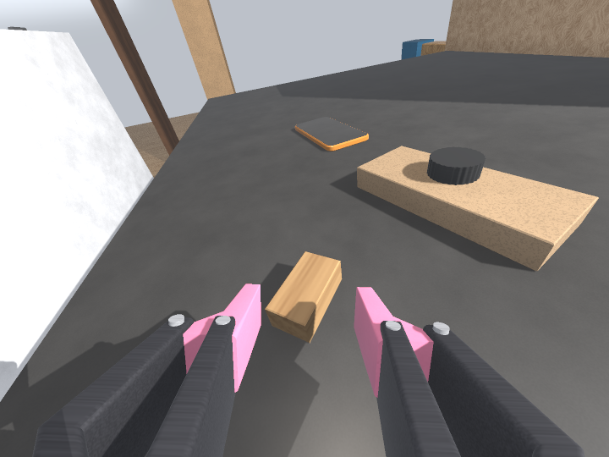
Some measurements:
The phone at pixel (331, 134) or the spot at pixel (562, 41): which one is nearer the camera? Answer in a sentence.
Comparing the phone at pixel (331, 134) and the spot at pixel (562, 41), the smaller distance from the camera belongs to the phone at pixel (331, 134).
The cap at pixel (455, 165) or the block at pixel (304, 295): which one is nearer the camera? Answer in a sentence.
Comparing the cap at pixel (455, 165) and the block at pixel (304, 295), the smaller distance from the camera belongs to the block.
The box at pixel (481, 205) or the spot at pixel (546, 122): which one is nearer the camera? Answer in a sentence.
Comparing the box at pixel (481, 205) and the spot at pixel (546, 122), the smaller distance from the camera belongs to the box at pixel (481, 205).
The spot at pixel (370, 238) or the spot at pixel (145, 240): which one is nearer the camera? Answer in a sentence.
Comparing the spot at pixel (370, 238) and the spot at pixel (145, 240), the smaller distance from the camera belongs to the spot at pixel (370, 238).
The spot at pixel (3, 286) or the spot at pixel (489, 163): which one is nearer the camera? Answer in a sentence.
Comparing the spot at pixel (3, 286) and the spot at pixel (489, 163), the smaller distance from the camera belongs to the spot at pixel (489, 163).
